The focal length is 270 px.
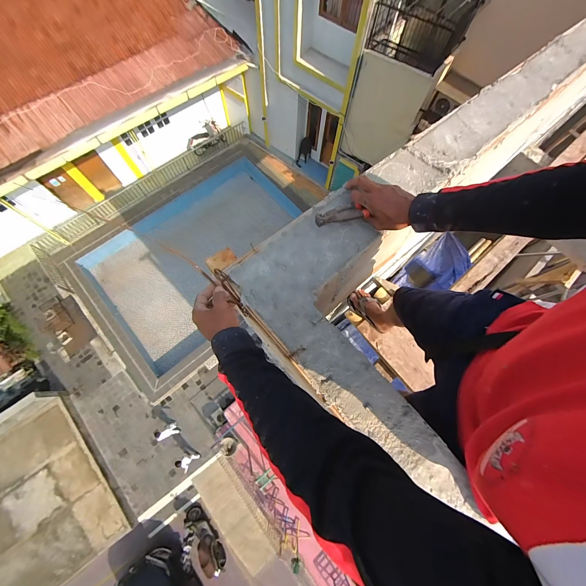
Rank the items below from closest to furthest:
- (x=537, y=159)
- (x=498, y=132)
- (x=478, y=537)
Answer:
(x=478, y=537), (x=498, y=132), (x=537, y=159)

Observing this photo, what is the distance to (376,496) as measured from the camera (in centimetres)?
23.4

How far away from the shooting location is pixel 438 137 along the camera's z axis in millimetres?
657

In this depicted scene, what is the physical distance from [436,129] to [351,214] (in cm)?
36.0

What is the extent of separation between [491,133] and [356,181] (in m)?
0.423

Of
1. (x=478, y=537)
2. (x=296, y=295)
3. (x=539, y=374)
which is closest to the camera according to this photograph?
(x=478, y=537)

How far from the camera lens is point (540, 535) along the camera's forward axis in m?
0.154

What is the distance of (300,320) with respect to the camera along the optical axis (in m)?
0.508

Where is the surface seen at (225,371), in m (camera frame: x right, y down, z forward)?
(-0.098, 0.115, 0.393)

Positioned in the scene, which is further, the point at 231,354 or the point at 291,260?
the point at 291,260

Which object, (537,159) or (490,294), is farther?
(537,159)

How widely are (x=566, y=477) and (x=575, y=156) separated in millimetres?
2423

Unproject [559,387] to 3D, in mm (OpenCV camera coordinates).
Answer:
(219, 78, 221)

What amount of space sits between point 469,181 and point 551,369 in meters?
2.095

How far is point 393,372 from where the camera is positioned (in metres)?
1.226

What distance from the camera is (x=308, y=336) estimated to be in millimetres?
501

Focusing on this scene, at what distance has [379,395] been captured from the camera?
46.8 centimetres

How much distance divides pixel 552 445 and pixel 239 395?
12.56 inches

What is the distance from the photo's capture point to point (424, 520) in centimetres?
21.5

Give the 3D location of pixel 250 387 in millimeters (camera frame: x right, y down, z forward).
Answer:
(-57, 127, 362)

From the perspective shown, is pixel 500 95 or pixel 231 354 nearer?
pixel 231 354

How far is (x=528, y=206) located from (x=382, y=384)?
342mm

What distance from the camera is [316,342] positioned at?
0.499m
